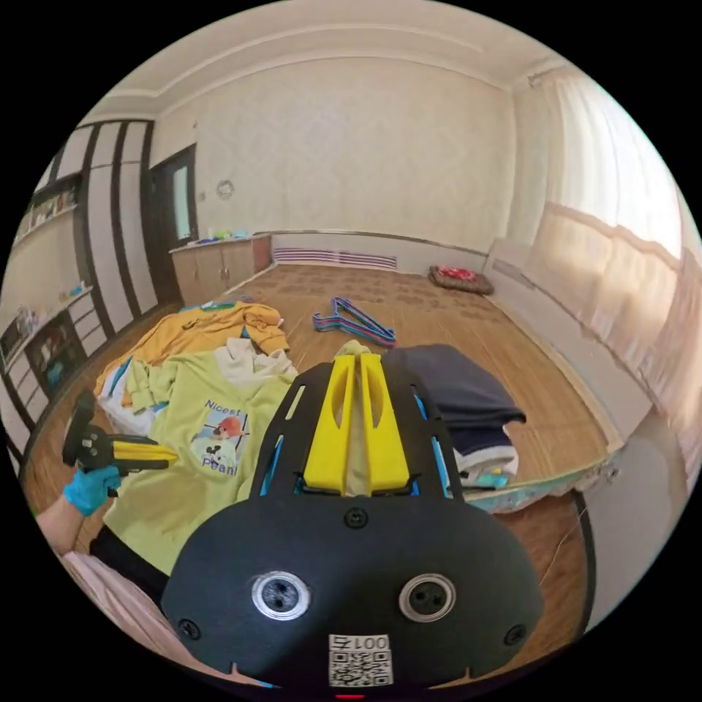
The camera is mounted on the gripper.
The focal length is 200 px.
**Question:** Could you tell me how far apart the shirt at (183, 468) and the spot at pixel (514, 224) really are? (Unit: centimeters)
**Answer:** Somewhere around 313.8 centimeters.

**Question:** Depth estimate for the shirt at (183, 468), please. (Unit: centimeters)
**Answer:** It's about 33.4 centimeters away.

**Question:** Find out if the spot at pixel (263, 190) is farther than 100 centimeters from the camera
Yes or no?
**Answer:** yes

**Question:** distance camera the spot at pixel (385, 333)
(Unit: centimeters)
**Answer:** Its depth is about 90.3 centimeters.

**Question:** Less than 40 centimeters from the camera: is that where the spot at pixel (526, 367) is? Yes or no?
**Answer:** no

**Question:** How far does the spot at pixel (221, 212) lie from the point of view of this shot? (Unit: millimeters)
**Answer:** It's about 1935 millimeters away.

